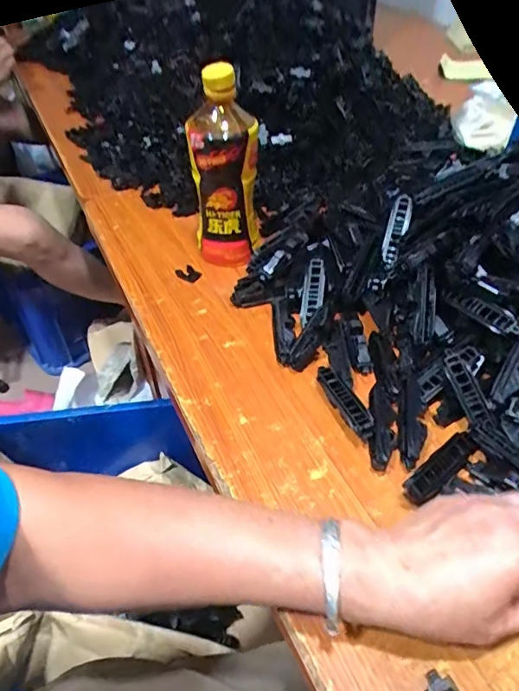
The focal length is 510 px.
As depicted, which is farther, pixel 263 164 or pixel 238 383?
pixel 263 164

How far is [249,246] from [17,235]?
0.540m

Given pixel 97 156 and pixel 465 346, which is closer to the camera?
pixel 465 346

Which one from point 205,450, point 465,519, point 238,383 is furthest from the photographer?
point 238,383

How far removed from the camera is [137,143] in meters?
0.754

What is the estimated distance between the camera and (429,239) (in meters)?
0.493

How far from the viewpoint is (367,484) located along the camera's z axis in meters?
0.392

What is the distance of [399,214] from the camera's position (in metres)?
0.525

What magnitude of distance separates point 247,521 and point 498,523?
0.142 meters

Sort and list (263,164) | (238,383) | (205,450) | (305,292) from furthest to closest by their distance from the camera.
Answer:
1. (263,164)
2. (305,292)
3. (238,383)
4. (205,450)

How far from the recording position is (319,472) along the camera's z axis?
0.397 m

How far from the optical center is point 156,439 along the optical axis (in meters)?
0.847

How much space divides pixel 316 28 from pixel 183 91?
0.197 meters

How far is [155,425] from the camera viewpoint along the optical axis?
0.835 metres

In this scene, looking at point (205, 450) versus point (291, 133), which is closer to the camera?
point (205, 450)

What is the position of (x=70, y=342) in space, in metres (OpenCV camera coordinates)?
(-0.481, -0.008, 1.297)

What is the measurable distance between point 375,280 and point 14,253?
0.726 metres

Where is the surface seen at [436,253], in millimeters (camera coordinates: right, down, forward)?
(168, -87, 484)

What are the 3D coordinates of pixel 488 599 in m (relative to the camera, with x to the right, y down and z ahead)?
(0.122, 0.135, 0.271)

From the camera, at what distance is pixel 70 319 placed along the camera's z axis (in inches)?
48.59

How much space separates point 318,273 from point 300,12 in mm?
413

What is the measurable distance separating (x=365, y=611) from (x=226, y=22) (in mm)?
718

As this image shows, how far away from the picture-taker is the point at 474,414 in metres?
0.413
